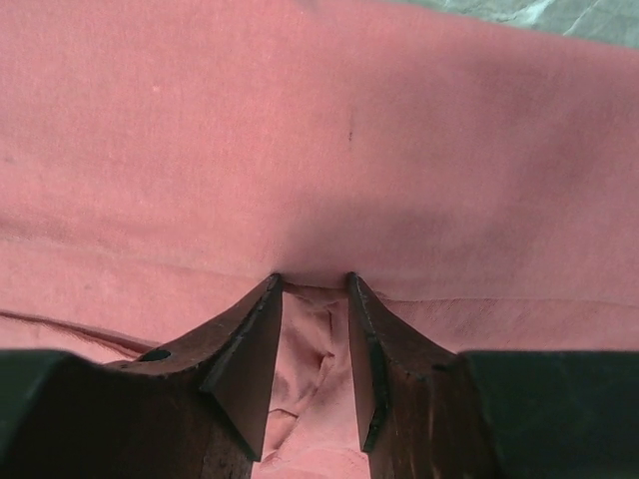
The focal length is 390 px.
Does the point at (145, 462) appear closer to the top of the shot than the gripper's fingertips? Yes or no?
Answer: No.
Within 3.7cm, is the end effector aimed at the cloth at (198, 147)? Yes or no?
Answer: No
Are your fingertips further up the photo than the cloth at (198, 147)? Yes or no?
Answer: No.
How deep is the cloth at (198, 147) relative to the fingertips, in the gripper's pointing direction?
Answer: Roughly 1.3in.
